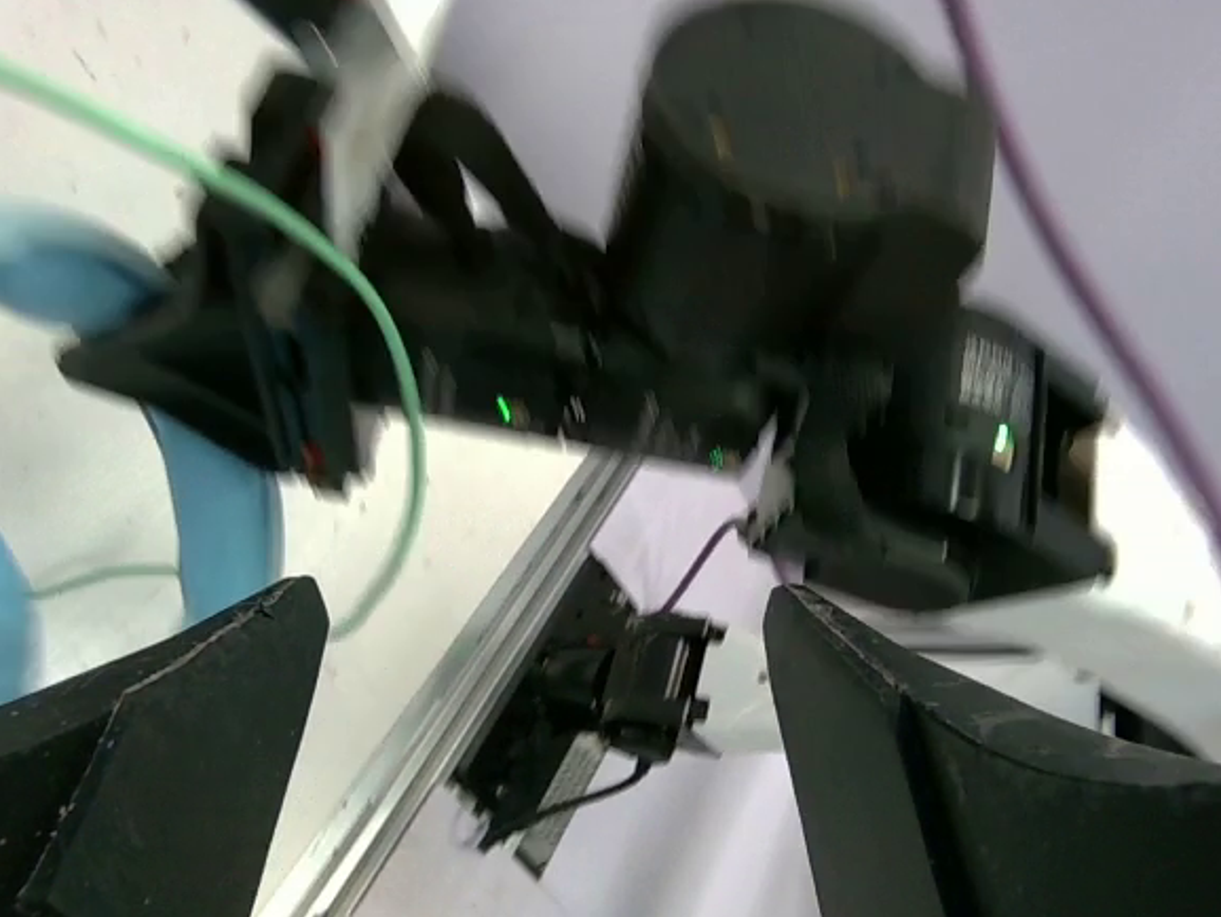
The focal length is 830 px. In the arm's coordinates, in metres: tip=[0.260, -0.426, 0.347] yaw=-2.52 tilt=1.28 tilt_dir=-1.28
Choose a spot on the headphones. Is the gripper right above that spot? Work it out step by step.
Headphones: pixel (26, 256)
Spot straight below the gripper: (17, 664)
Error right in the picture ≈ -0.070 m
Error up in the picture ≈ 0.074 m
Picture right, in the arm's axes = (cos(yaw), sin(yaw)) = (cos(-2.52), sin(-2.52)) = (-0.813, -0.582)
Picture up, in the arm's axes = (-sin(yaw), cos(yaw)) = (0.582, -0.813)
Move = error right · picture right + error up · picture up = -0.070 · (-0.813, -0.582) + 0.074 · (0.582, -0.813) = (0.100, -0.019) m
Target = tip + move = (0.260, -0.426) + (0.100, -0.019) = (0.360, -0.445) m
Length of the move = √(0.100² + (-0.019)²) = 0.102 m
Lined up (within 0.02 m)? 0.102 ≥ 0.02, so no
